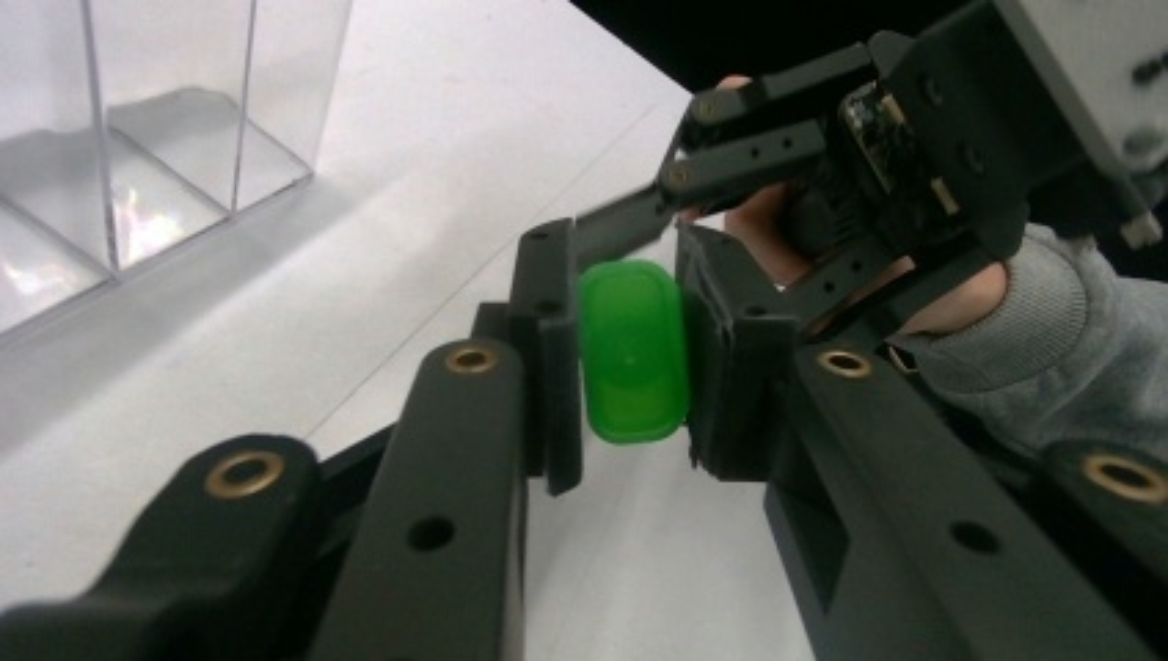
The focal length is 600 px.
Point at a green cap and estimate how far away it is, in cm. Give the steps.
Pixel: (634, 353)
Edges: (622, 260), (645, 443)
Size in pixels = sqrt((645 - 622)^2 + (443 - 260)^2) = 184 px
Physical size ≈ 3.1 cm
Distance = focal length * physical size / size in pixels = 600 * 3.1 / 184 = 10.1 cm
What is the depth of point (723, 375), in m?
0.088
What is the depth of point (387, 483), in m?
0.059
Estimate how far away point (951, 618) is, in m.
0.046
